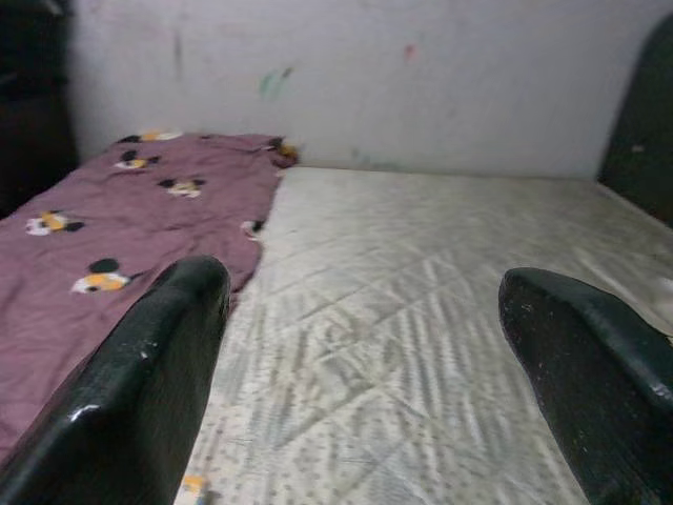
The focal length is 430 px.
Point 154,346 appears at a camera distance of 65 millimetres.
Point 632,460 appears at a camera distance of 61 millimetres.
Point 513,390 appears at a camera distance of 618 millimetres.
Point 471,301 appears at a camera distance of 808 millimetres.
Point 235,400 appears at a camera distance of 583 millimetres.
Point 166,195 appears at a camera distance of 1117 millimetres.
